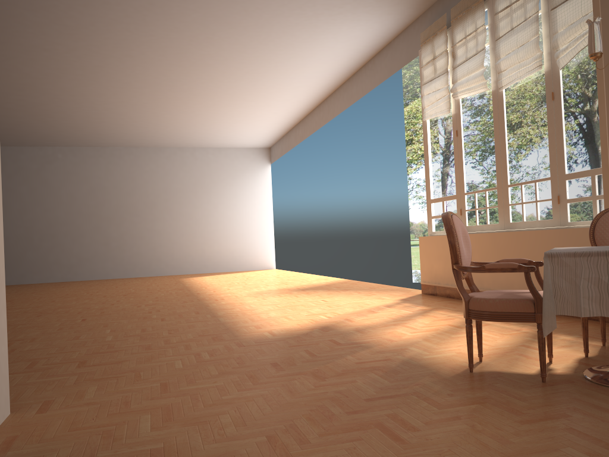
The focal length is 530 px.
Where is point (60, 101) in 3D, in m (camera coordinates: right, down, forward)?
(-5.11, -2.79, 11.05)

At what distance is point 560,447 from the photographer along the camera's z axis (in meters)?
1.89

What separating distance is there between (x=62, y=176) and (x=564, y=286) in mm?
15694

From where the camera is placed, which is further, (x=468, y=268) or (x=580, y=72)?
(x=580, y=72)

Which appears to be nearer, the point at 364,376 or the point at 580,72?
the point at 364,376

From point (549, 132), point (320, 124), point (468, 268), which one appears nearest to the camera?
point (468, 268)

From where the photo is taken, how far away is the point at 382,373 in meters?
3.07

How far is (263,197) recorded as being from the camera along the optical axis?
56.7 feet

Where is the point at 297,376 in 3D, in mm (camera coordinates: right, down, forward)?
(-40, 830, 3097)

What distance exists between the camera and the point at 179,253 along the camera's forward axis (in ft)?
54.1

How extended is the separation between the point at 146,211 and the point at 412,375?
14.4 meters

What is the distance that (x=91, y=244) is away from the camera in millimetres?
15793

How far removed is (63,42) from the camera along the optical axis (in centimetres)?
800

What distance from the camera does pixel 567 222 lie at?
4966 mm

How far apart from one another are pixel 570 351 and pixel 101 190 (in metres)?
14.9

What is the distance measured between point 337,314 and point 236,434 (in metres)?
3.55

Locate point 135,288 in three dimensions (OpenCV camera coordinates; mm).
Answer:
(-3575, 1140, 11143)

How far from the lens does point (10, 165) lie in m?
15.3

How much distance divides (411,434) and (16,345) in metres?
3.93

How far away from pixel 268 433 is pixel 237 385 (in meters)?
0.82

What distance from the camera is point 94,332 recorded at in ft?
17.0

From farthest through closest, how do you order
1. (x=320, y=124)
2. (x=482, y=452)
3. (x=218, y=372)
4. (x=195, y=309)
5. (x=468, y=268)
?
1. (x=320, y=124)
2. (x=195, y=309)
3. (x=218, y=372)
4. (x=468, y=268)
5. (x=482, y=452)

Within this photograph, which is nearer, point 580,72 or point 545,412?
point 545,412
